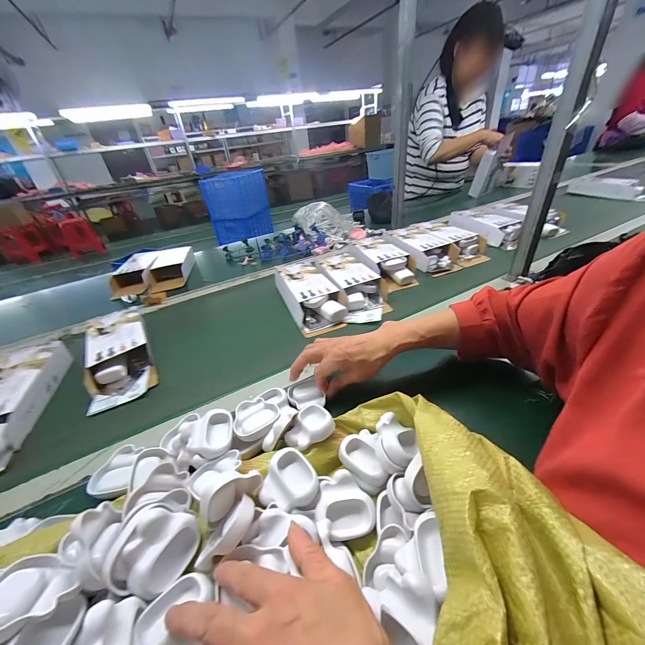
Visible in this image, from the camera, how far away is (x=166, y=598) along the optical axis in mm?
231

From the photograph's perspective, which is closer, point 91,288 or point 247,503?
point 247,503

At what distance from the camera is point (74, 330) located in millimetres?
663

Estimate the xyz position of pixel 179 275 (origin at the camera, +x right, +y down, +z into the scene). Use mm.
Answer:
(-434, -143, 845)

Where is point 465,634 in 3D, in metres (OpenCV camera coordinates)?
(0.080, 0.174, 0.155)

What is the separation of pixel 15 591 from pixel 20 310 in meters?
1.071

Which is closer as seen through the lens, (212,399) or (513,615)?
(513,615)

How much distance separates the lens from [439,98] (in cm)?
118.8

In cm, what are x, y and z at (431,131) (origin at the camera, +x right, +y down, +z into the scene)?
(46.7, -81.7, 119.2)

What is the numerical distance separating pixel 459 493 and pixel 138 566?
26.8cm

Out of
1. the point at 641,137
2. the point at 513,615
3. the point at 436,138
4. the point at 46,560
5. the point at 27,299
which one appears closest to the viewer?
the point at 513,615

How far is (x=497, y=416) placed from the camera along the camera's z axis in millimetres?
398

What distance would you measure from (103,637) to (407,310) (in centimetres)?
58.7

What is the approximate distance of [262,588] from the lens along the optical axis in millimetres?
190

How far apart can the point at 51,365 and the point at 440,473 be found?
0.667 metres

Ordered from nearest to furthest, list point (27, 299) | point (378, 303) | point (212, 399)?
point (212, 399)
point (378, 303)
point (27, 299)

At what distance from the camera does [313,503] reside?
30.4cm

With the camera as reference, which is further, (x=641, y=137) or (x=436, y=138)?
(x=641, y=137)

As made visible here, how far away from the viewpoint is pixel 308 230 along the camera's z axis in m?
0.968

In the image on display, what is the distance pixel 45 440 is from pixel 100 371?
0.388 ft

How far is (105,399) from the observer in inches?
18.51

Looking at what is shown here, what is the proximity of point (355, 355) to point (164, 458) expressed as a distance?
0.928 ft

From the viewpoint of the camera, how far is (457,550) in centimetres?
18.7
